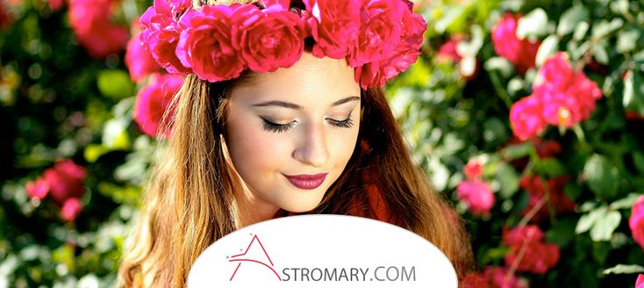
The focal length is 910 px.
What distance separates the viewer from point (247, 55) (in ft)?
4.43

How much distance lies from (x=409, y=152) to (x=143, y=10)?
5.81 feet

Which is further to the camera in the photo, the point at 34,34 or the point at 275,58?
the point at 34,34

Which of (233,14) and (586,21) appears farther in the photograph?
(586,21)

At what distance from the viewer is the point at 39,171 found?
2926 millimetres

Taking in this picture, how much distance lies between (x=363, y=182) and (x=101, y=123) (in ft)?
5.60

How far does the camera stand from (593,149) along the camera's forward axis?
2.14 m

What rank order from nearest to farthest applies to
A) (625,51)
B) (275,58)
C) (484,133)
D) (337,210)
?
(275,58) → (337,210) → (625,51) → (484,133)

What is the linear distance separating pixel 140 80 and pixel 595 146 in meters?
1.23

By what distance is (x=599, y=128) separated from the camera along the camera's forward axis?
2131 millimetres

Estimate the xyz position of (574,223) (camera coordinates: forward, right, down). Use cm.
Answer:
(211, 58, 18)

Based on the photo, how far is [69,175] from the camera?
2.76 m

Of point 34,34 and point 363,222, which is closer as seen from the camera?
point 363,222

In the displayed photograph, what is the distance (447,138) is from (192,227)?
104 centimetres

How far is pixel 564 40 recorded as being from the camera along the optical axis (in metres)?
2.22

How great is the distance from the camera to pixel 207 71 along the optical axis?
139 cm

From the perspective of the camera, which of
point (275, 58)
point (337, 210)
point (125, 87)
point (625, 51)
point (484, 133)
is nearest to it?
point (275, 58)

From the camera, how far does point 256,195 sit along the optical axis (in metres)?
1.56

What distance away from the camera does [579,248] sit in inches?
81.6

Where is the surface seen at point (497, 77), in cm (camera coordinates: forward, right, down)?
(230, 44, -17)

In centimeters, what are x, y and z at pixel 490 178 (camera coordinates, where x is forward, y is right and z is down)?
(231, 43, 9)

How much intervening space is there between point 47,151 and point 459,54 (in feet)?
4.81

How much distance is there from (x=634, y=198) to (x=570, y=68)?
0.31 metres
